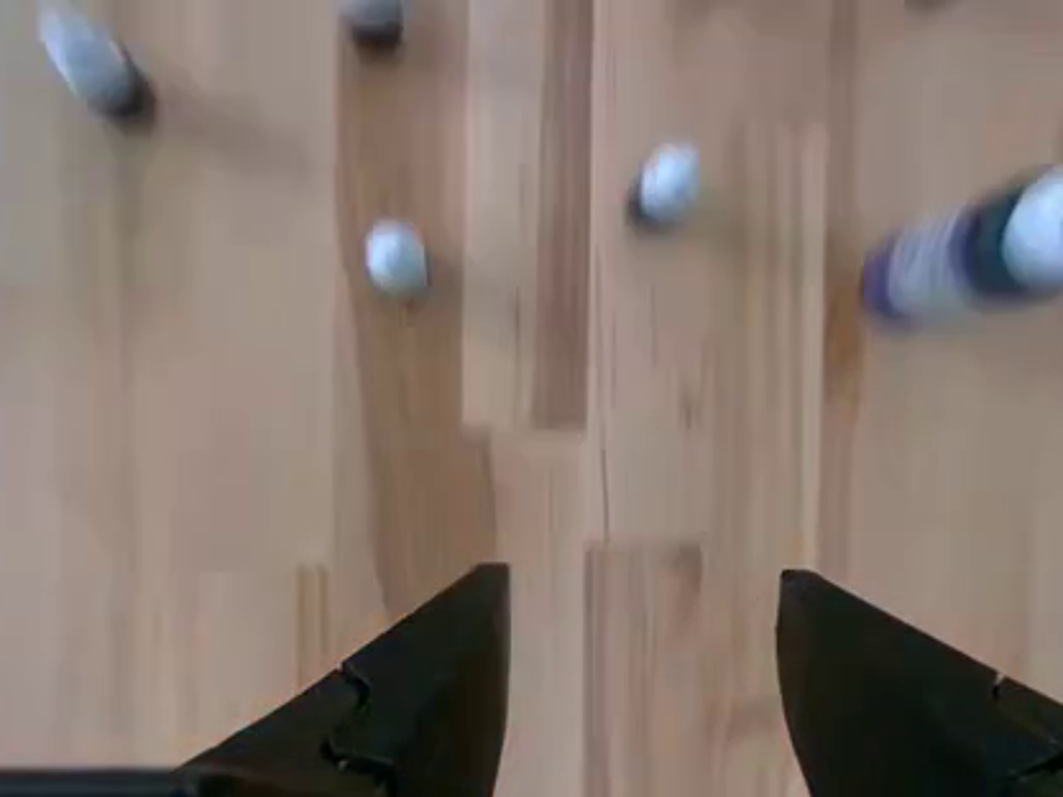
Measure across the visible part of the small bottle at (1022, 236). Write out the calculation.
Real span ~ 3.1 cm
Endpoints: (1004, 193), (1047, 297)
Apparent span = sqrt((1047 - 1004)**2 + (297 - 193)**2) = 113 px
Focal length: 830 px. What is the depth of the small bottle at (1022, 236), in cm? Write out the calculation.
Depth = focal length * real span / apparent span = 830 * 3.1 / 113 = 22.8 cm
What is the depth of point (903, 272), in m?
0.279
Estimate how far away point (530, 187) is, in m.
0.291
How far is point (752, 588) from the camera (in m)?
0.309
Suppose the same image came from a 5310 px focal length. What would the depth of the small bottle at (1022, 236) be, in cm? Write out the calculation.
Depth = focal length * real span / apparent span = 5310 * 3.1 / 113 = 145.7 cm
